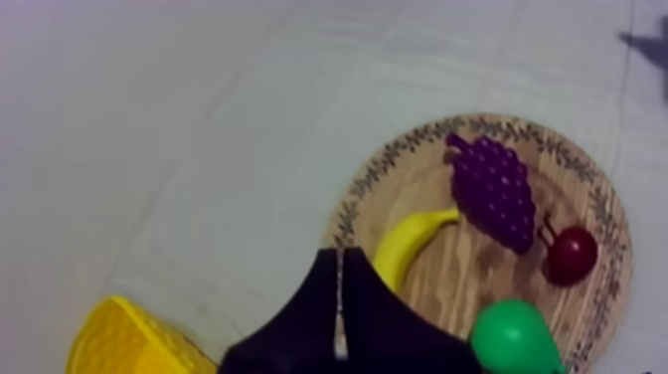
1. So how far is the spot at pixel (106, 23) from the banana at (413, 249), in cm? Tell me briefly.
Straight line: 49.2 cm.
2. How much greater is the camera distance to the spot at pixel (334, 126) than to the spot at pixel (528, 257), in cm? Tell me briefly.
Estimated 16.6 cm.
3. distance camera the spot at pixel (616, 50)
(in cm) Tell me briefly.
Somewhere near 39.0 cm.
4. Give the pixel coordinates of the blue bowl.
This photo doesn't show any blue bowl.
